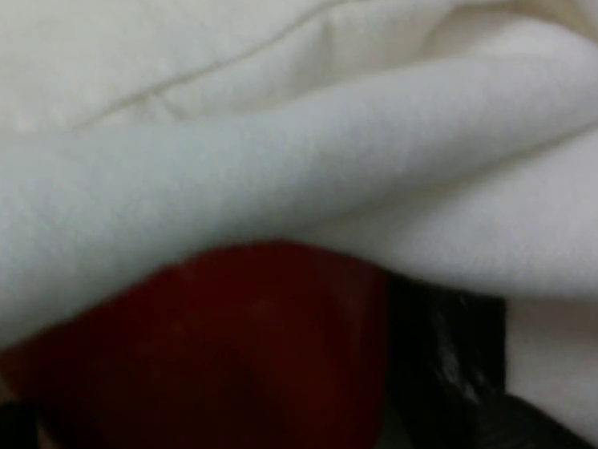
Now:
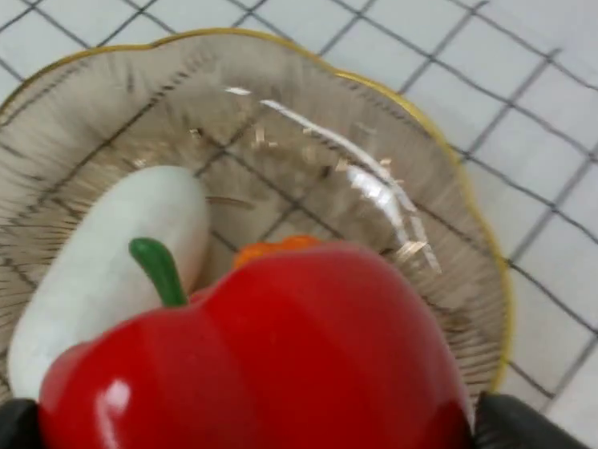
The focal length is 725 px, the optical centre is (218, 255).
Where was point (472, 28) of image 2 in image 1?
out of view
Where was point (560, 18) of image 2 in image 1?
out of view
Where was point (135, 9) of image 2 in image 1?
out of view
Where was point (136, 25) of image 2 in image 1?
out of view
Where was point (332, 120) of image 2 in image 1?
out of view
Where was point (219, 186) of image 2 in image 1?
out of view
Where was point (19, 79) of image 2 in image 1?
out of view
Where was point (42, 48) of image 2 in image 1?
out of view
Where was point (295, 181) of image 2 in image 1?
out of view
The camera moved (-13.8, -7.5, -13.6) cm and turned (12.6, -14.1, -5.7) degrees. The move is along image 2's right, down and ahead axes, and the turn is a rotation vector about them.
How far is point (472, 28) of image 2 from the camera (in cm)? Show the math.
Same point in image 1: out of view, so can't triangulate
Depth: about 37.1 cm
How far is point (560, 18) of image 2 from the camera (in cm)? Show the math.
Same point in image 1: out of view, so can't triangulate
Depth: about 37.3 cm
